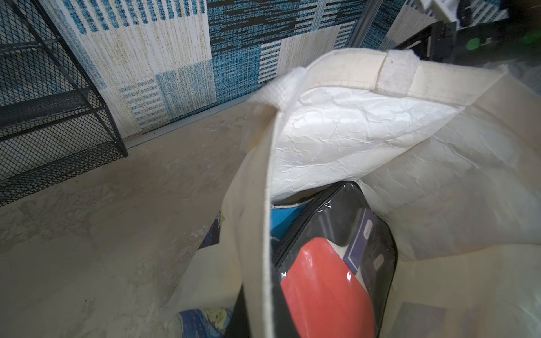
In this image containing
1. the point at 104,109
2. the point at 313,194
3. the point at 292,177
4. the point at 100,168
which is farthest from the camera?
the point at 100,168

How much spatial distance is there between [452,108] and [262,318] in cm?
23.2

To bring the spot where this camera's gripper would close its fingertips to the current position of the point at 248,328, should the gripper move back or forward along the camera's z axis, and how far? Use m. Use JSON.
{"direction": "back", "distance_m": 0.032}

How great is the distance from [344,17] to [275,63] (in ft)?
0.895

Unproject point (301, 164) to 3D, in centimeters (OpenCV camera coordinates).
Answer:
(4.2, 0.1, 19.7)

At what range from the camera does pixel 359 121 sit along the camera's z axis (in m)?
0.169

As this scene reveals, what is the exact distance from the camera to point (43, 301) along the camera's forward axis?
0.856 feet

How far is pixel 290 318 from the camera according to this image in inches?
2.59

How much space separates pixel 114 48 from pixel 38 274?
1.124 feet

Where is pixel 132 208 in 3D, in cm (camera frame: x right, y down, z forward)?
(-22.8, 7.4, 33.6)

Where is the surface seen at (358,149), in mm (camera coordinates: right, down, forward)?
(104, -15, 203)

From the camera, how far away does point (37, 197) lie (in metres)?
0.326

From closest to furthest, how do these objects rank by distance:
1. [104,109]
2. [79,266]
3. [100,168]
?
[79,266] < [104,109] < [100,168]

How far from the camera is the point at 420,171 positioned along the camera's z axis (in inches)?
9.04

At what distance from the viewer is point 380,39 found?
65.1cm

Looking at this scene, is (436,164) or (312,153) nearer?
(312,153)

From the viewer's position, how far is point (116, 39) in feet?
1.000

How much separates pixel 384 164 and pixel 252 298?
0.250 meters

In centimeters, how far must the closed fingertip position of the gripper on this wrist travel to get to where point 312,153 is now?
12.2

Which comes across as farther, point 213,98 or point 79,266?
point 213,98

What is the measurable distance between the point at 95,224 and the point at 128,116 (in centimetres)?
20.5

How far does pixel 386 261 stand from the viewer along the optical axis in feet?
0.918

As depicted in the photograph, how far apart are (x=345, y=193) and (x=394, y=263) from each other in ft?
0.467

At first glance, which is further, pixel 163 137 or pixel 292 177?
pixel 163 137

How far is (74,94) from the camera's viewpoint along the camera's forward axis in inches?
11.88

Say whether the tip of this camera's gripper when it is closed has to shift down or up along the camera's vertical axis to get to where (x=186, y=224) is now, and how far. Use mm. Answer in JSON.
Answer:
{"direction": "down", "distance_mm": 50}

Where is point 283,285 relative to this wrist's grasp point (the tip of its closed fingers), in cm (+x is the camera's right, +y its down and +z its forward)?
(2.3, 7.0, 10.6)
